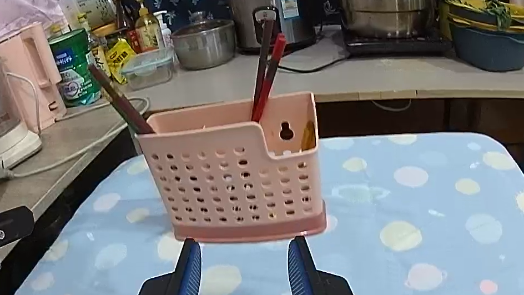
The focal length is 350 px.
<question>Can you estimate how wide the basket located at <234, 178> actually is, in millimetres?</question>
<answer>~178 mm.</answer>
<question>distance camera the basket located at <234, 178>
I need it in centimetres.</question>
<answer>~34.9 cm.</answer>
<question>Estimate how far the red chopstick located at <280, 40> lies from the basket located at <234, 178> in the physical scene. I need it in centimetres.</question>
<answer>~14.4 cm.</answer>
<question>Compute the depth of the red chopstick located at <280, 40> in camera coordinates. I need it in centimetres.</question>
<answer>~28.3 cm.</answer>
